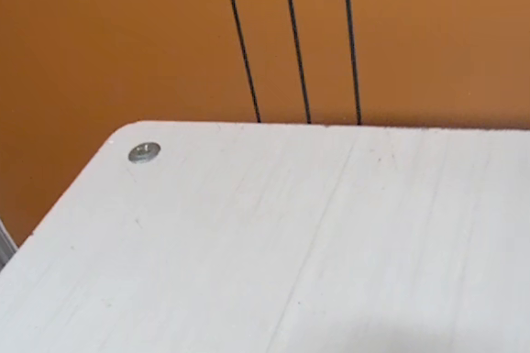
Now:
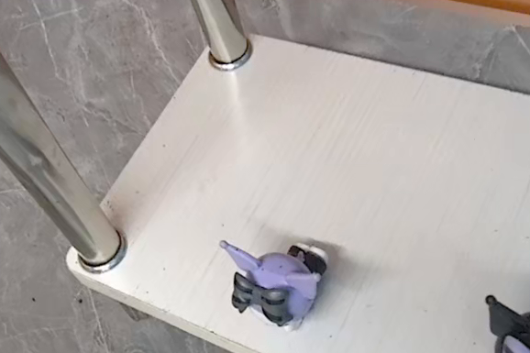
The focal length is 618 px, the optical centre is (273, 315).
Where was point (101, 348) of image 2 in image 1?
out of view
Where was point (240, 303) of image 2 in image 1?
out of view
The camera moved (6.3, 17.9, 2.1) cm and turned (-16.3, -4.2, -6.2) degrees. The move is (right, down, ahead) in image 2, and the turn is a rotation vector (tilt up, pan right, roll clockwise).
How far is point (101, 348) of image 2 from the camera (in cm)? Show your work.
In image 1: out of view, so can't triangulate
Depth ≈ 41.7 cm
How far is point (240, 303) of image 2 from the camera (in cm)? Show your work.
In image 1: out of view, so can't triangulate
Depth ≈ 29.6 cm
